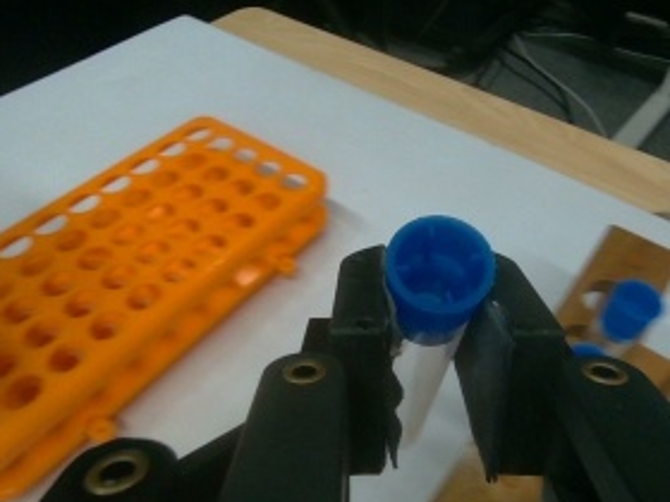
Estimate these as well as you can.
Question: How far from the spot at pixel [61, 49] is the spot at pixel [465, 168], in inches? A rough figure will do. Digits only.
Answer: 36

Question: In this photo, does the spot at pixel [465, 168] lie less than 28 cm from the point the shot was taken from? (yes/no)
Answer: No.

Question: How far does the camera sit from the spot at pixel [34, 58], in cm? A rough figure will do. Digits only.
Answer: 97

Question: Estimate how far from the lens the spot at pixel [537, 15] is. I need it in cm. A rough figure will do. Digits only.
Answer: 190

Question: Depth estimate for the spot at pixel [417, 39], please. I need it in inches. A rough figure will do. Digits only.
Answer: 62

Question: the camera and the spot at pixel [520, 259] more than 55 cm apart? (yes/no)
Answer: No.

